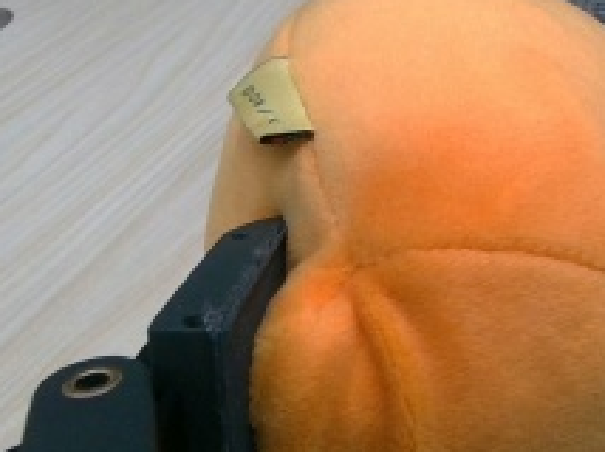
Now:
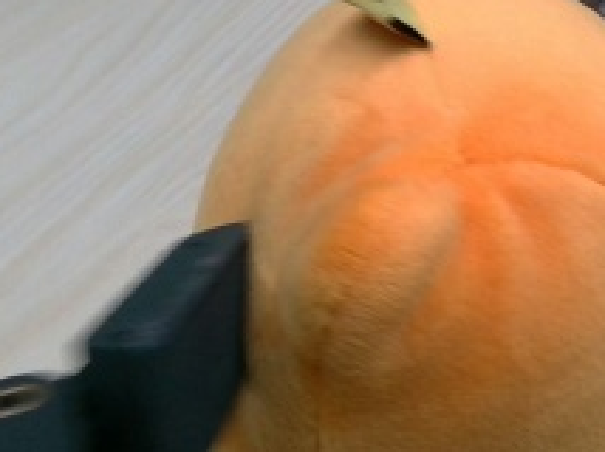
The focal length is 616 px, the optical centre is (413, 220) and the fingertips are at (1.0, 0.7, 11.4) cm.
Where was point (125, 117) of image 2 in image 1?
[198, 114]
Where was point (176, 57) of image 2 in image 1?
[241, 57]
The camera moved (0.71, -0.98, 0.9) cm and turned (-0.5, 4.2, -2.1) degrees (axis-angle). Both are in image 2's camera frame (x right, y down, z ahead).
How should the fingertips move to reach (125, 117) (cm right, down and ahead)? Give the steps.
In image 1: (198, 114)
Lens distortion: small
Corrected for the turn = (198, 114) rotated by (0.5, -4.2, 2.1) degrees = (150, 96)
Parallax in x = 150 − 125 = 25 px
Pixels from centre = 150 − 413 = -263 px
Depth = (focal length × move right − pixels from centre × move ahead) / parallax = (616 × 0.71 − (-263) × 0.9) / 25 = (437.36 − (-236.7)) / 25 = 674.06 / 25 = 27.0 cm
Right of the camera = (x − centre x) × depth / focal length = (125 − 413) × 27.0 / 616 = -12.6 cm
Down from the camera = (y − centre y) × depth / focal length = (117 − 220) × 27.0 / 616 = -4.5 cm
Offset = (right, down, depth) − fingertips = (-12.6, -4.5, 27.0) − (1.0, 0.7, 11.4) = (-13.6, -5.2, 15.6) cm
Between the fingers? no
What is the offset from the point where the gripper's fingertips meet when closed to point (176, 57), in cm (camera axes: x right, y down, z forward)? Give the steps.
In image 1: (241, 57)
Lens distortion: small
Corrected for the turn = (241, 57) rotated by (0.5, -4.2, 2.1) degrees = (197, 40)
Parallax in x = 197 − 176 = 21 px
Pixels from centre = 197 − 413 = -216 px
Depth = (focal length × move right − pixels from centre × move ahead) / parallax = (616 × 0.71 − (-216) × 0.9) / 21 = (437.36 − (-194.4)) / 21 = 631.76 / 21 = 30.1 cm
Right of the camera = (x − centre x) × depth / focal length = (176 − 413) × 30.1 / 616 = -11.6 cm
Down from the camera = (y − centre y) × depth / focal length = (57 − 220) × 30.1 / 616 = -8.0 cm
Offset = (right, down, depth) − fingertips = (-11.6, -8.0, 30.1) − (1.0, 0.7, 11.4) = (-12.6, -8.7, 18.7) cm
Between the fingers? no
